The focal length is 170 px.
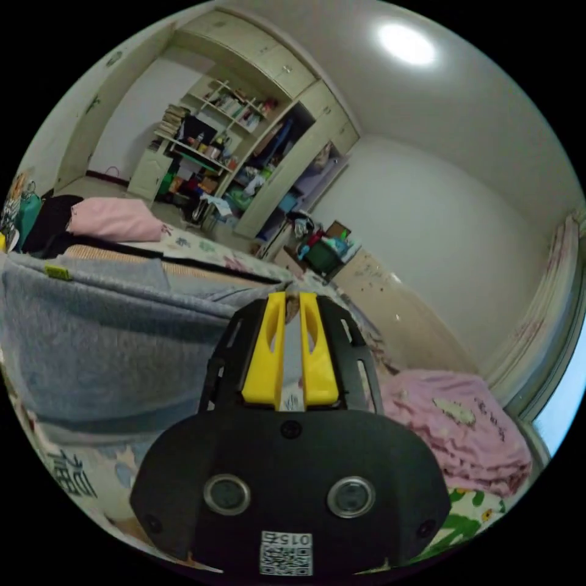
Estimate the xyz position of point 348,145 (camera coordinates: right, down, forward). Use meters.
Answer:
(1.363, -3.474, 3.012)

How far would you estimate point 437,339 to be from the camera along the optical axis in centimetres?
206.9

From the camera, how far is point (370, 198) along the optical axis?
2.914 m

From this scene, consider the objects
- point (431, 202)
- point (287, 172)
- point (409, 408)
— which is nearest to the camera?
point (409, 408)

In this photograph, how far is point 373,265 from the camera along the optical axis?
9.227ft

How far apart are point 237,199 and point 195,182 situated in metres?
0.901

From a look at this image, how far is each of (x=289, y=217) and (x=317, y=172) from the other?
154.2 centimetres

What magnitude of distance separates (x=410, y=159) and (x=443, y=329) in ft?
10.728

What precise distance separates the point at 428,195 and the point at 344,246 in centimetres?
193.1

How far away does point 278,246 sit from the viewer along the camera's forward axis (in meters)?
3.249

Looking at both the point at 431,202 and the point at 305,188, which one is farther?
the point at 305,188

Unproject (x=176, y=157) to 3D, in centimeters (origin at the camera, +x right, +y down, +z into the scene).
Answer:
(-200.8, -242.0, 207.1)

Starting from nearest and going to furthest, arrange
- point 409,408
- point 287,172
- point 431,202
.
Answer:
point 409,408
point 431,202
point 287,172

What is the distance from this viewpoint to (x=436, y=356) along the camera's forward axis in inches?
79.75

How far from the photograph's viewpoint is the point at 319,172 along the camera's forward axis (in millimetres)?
3501

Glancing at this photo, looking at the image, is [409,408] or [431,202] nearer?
[409,408]

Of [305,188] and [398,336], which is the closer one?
[398,336]

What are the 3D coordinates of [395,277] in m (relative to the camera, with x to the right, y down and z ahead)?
(1.772, -0.296, 2.599)

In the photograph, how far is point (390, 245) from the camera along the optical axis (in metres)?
2.702

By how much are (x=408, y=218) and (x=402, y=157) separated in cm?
148.4

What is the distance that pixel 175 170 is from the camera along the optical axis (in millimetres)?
2231

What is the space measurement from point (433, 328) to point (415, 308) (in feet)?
1.449

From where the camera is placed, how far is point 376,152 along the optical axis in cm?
275.1
